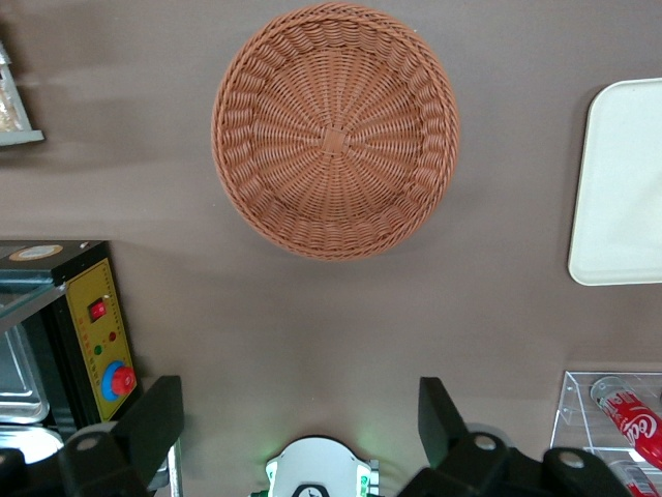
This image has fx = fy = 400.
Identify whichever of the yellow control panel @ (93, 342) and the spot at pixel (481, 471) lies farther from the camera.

the yellow control panel @ (93, 342)

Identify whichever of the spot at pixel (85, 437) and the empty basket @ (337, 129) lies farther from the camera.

the empty basket @ (337, 129)

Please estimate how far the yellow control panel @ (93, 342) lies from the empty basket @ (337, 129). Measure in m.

around 0.448 m

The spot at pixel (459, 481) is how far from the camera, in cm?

around 8.4 cm

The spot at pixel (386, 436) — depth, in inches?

around 27.3 in

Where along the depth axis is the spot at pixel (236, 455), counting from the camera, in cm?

around 73.3 cm

